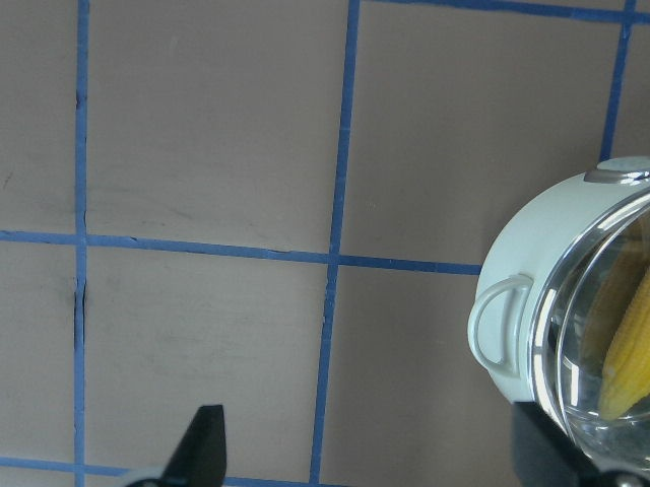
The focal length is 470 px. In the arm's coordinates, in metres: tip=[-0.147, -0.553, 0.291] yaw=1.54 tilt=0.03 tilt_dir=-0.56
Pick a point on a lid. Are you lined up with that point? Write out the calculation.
Lid: at (590, 340)
Where the gripper would land: (344, 266)
Gap right in the picture ~ 0.215 m
Gap up in the picture ~ -0.061 m
Picture right, in the arm's axes = (cos(yaw), sin(yaw)) = (cos(1.54), sin(1.54)) = (0.031, 1.000)
Picture up, in the arm's axes = (-sin(yaw), cos(yaw)) = (-1.000, 0.031)
Move = gap right * picture right + gap up * picture up = 0.215 * (0.031, 1.000) + (-0.061) * (-1.000, 0.031) = (0.068, 0.213) m
New position = tip + move = (-0.147, -0.553) + (0.068, 0.213) = (-0.079, -0.340) m
Distance to move = sqrt(0.068**2 + 0.213**2) = 0.224 m
Lined up (within 0.02 m)? 0.224 >= 0.02, so no
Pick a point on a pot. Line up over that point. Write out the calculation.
Pot: at (551, 259)
Where the gripper would land: (344, 266)
Gap right in the picture ~ 0.137 m
Gap up in the picture ~ 0.026 m
Picture right, in the arm's axes = (cos(yaw), sin(yaw)) = (cos(1.54), sin(1.54)) = (0.031, 1.000)
Picture up, in the arm's axes = (-sin(yaw), cos(yaw)) = (-1.000, 0.031)
Move = gap right * picture right + gap up * picture up = 0.137 * (0.031, 1.000) + 0.026 * (-1.000, 0.031) = (-0.022, 0.138) m
New position = tip + move = (-0.147, -0.553) + (-0.022, 0.138) = (-0.169, -0.415) m
Distance to move = sqrt((-0.022)**2 + 0.138**2) = 0.140 m
Lined up already (within 0.02 m)? 0.140 >= 0.02, so no
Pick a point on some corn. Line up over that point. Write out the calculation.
Corn: at (626, 369)
Where the gripper would land: (344, 266)
Gap right in the picture ~ 0.225 m
Gap up in the picture ~ -0.074 m
Picture right, in the arm's axes = (cos(yaw), sin(yaw)) = (cos(1.54), sin(1.54)) = (0.031, 1.000)
Picture up, in the arm's axes = (-sin(yaw), cos(yaw)) = (-1.000, 0.031)
Move = gap right * picture right + gap up * picture up = 0.225 * (0.031, 1.000) + (-0.074) * (-1.000, 0.031) = (0.081, 0.223) m
New position = tip + move = (-0.147, -0.553) + (0.081, 0.223) = (-0.066, -0.330) m
Distance to move = sqrt(0.081**2 + 0.223**2) = 0.237 m
Lined up already (within 0.02 m)? 0.237 >= 0.02, so no
